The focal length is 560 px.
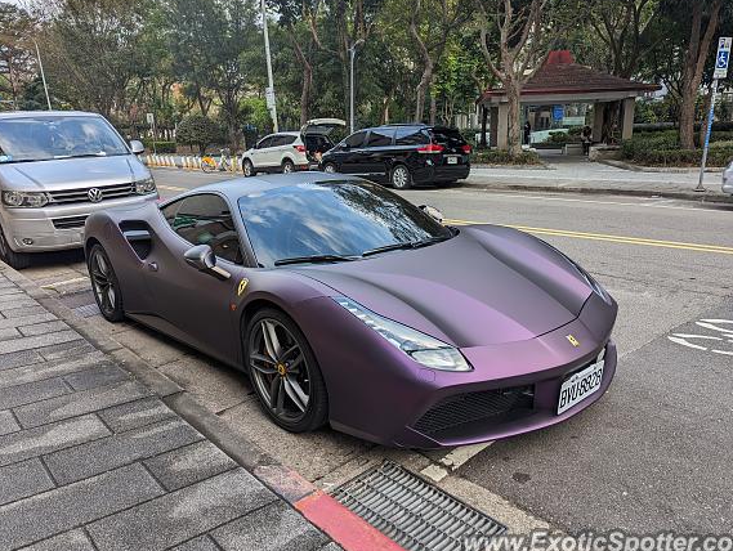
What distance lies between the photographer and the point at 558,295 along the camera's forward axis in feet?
10.1

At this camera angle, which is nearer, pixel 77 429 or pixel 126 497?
pixel 126 497

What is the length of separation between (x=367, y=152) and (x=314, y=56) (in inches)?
695

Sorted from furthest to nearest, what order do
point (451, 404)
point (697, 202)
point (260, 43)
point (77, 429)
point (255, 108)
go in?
1. point (255, 108)
2. point (260, 43)
3. point (697, 202)
4. point (77, 429)
5. point (451, 404)

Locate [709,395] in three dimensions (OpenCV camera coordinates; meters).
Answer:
(2.00, 0.70, 3.32)

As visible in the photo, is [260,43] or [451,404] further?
[260,43]

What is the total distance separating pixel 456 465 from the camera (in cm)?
274

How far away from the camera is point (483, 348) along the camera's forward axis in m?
2.52

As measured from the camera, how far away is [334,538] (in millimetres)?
2198

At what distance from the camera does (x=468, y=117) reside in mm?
52414

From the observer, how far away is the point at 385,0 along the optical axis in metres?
23.6

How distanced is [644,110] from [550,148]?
12434 mm

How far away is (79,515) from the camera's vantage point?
7.69 ft

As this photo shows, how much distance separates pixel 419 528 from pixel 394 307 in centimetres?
96

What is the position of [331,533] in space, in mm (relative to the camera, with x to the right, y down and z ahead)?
(-137, 1014, 2224)

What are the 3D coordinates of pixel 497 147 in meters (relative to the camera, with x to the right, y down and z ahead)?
(6.08, -5.94, 26.09)

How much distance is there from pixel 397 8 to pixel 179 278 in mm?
22478

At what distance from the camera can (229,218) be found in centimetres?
363

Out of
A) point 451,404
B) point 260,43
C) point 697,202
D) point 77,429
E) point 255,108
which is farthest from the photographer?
point 255,108

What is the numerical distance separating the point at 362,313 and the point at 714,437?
192 centimetres

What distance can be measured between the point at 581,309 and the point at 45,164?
670cm

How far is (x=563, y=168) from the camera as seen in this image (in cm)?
2027

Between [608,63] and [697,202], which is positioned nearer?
[697,202]
